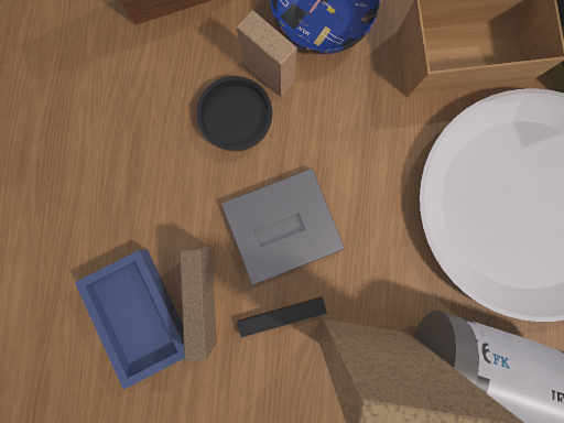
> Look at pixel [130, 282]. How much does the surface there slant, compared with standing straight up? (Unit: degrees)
90
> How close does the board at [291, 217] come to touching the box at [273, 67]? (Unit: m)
0.068
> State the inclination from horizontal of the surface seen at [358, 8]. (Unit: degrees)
29
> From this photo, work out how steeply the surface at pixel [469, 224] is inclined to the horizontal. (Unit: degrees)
0
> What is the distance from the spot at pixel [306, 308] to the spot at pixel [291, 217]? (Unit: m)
0.075
